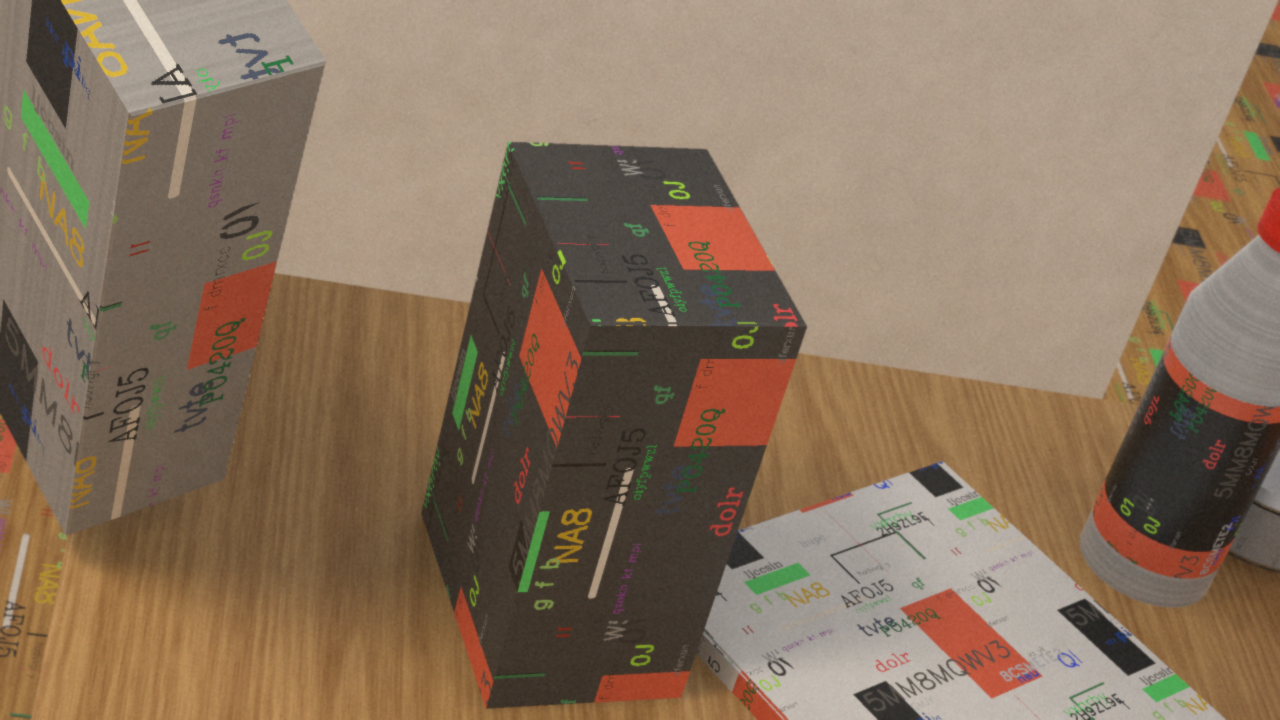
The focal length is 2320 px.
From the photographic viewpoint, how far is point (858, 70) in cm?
129.7

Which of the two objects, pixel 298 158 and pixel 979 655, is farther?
pixel 979 655

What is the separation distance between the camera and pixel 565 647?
74.5 centimetres

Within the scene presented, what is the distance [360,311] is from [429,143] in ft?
1.345

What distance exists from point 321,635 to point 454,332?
0.606ft

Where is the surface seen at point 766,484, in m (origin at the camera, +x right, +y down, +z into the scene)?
(0.048, 0.047, 0.883)

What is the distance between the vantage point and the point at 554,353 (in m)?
0.691

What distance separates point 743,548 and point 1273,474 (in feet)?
0.731

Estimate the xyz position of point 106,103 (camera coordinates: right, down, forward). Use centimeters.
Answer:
(-13.8, -6.7, 60.3)

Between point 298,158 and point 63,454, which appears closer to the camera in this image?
point 298,158

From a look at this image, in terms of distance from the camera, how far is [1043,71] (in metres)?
1.305

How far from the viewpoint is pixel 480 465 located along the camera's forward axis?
29.83 inches

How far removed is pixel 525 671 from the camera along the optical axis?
0.747 metres

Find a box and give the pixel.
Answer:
(604,421)

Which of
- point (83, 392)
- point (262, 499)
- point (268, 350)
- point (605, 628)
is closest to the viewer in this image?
point (83, 392)

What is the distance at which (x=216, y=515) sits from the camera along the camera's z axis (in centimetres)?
79.7

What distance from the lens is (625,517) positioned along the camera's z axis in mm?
716

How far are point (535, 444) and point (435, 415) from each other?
168 mm
